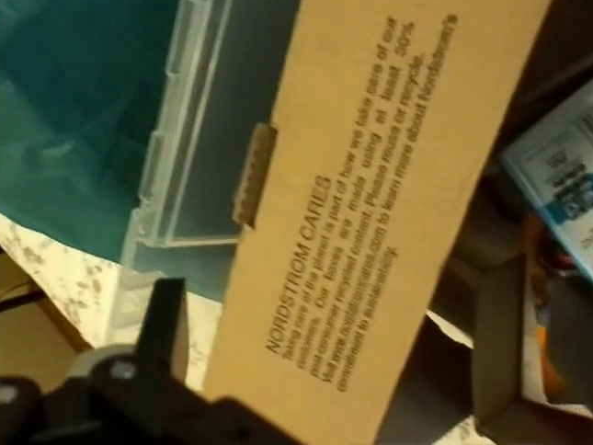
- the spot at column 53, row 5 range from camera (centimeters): 31
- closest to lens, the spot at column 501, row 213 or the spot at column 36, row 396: spot at column 36, row 396
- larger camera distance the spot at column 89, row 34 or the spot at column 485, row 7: spot at column 89, row 34
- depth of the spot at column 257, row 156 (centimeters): 31
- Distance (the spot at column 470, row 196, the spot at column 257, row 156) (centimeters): 10
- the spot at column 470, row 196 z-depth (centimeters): 27
